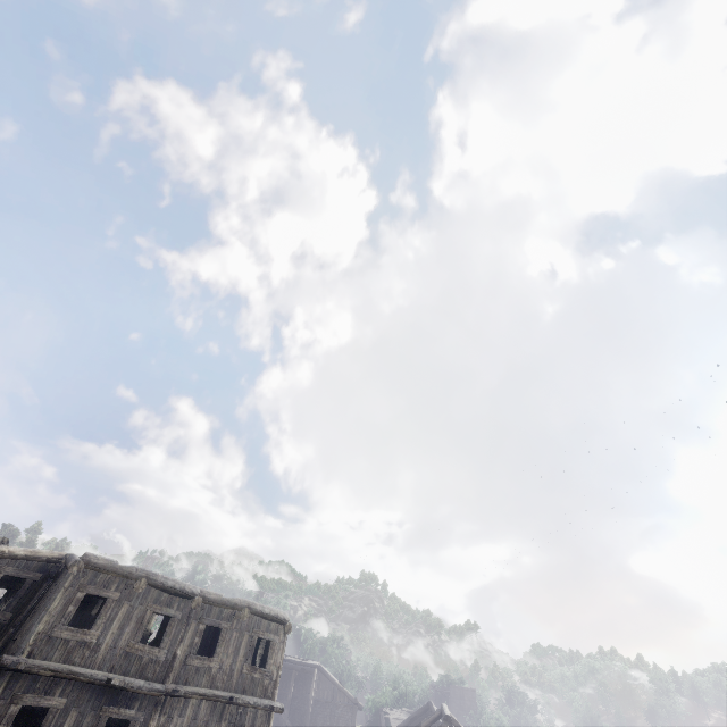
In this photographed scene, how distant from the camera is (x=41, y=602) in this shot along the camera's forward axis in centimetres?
1203

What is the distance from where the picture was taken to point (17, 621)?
12109 mm

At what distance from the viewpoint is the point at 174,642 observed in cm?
1317

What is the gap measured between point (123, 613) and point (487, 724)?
200 feet

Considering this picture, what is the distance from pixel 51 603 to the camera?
1142 cm

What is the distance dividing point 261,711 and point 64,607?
835 centimetres

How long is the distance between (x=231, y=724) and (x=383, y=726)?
3868cm

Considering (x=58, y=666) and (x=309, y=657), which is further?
(x=309, y=657)

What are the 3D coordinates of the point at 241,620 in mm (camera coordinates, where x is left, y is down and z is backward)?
(5036, 10612, -14992)

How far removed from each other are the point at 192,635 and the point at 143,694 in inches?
78.1

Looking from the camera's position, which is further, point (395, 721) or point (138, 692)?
point (395, 721)

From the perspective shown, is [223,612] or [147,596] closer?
[147,596]

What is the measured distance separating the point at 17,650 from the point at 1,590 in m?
36.1

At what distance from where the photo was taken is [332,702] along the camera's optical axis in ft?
133

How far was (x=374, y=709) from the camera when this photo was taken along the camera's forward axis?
4631 centimetres

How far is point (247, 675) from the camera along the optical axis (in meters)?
14.3

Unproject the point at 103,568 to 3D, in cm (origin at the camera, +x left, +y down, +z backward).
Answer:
(905, 715, -1268)

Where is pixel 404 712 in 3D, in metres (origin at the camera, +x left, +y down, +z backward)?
(-4.79, 40.36, -42.00)

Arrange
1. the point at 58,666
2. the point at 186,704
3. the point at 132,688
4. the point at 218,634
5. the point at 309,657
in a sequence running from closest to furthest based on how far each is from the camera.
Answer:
the point at 58,666, the point at 132,688, the point at 186,704, the point at 218,634, the point at 309,657

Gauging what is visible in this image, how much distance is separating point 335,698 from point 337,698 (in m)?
0.28

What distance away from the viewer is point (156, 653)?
41.4 ft

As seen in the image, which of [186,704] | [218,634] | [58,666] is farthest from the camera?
[218,634]

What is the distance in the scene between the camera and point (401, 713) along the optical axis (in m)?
41.7
